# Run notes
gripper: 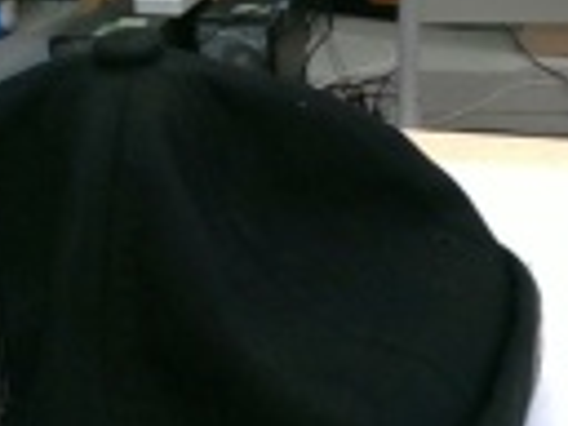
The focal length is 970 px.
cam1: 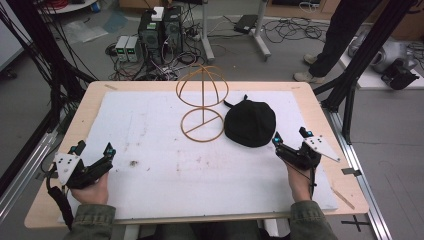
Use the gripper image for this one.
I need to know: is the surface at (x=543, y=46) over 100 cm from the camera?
yes
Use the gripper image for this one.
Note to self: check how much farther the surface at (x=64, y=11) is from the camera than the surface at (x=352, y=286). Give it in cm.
302.6
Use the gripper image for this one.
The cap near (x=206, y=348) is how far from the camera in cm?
18.9
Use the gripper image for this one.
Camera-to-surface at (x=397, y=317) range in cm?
23.1
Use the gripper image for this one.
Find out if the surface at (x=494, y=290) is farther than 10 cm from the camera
yes
